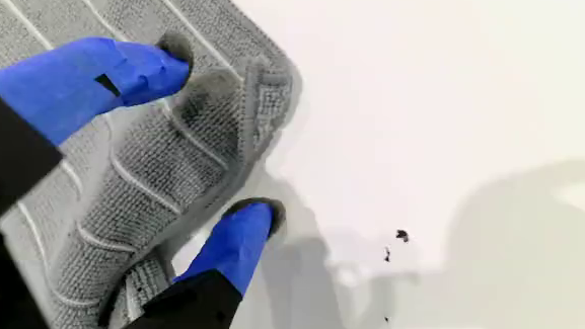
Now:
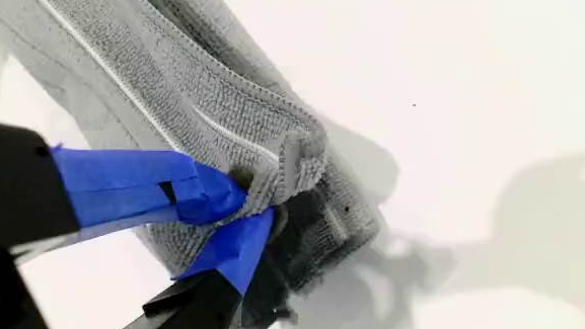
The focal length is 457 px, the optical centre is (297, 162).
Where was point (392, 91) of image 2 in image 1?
hidden
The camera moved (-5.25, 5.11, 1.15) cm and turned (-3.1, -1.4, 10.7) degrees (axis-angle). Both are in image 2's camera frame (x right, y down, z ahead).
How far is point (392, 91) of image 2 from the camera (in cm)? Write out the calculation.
In image 1: hidden, so can't triangulate
Estimated depth: about 16.2 cm
